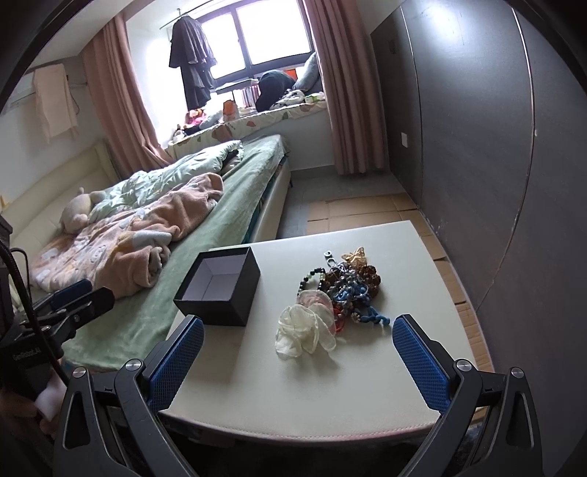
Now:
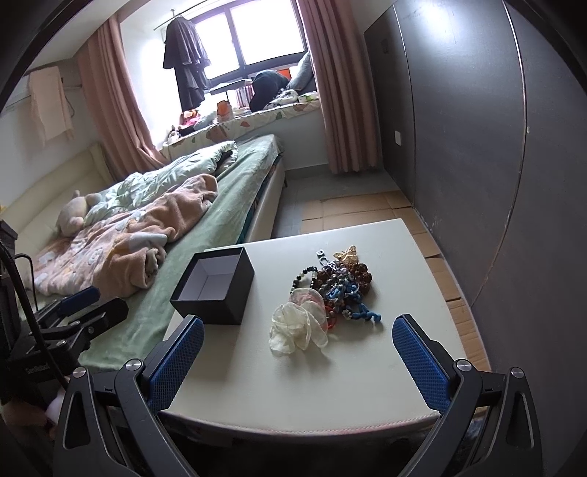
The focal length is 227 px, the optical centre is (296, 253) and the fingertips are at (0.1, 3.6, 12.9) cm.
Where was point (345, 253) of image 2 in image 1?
[353, 254]
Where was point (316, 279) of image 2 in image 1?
[323, 281]
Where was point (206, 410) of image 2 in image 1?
[208, 412]
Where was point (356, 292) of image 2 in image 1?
[365, 294]
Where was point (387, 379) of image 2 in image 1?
[395, 384]
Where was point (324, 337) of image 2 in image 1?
[332, 340]
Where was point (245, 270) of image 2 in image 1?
[251, 271]
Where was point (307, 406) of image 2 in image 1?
[313, 411]
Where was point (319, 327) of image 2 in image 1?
[327, 330]
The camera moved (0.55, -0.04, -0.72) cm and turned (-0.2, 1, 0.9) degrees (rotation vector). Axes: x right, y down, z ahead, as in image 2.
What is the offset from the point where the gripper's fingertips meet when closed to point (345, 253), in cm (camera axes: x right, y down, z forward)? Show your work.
Match in image 1: (353, 254)
Lens distortion: small
Without the rotation = (353, 254) rotated by (0.2, -1, -0.9) degrees = (349, 252)
Disparity in x = 349 - 345 = 4 px, too small to triangulate
Depth by eye ~ 37.7 cm
Right of the camera ~ 8.3 cm
Down from the camera ~ 0.1 cm
Offset = (right, down, depth) - fingertips = (8.3, 0.1, 37.7) - (0.1, 3.6, 12.9) = (8.2, -3.5, 24.8) cm
Would closing now pinch that exact spot? no
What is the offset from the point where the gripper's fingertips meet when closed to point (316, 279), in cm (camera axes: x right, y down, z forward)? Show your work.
Match in image 1: (323, 281)
Lens distortion: small
Without the rotation = (323, 281) rotated by (0.2, -1, -0.9) degrees = (319, 280)
Disparity in x = 319 - 316 = 3 px, too small to triangulate
Depth by eye ~ 33.1 cm
Right of the camera ~ 2.8 cm
Down from the camera ~ 3.9 cm
Offset = (right, down, depth) - fingertips = (2.8, 3.9, 33.1) - (0.1, 3.6, 12.9) = (2.7, 0.3, 20.2) cm
Would closing now pinch that exact spot? no
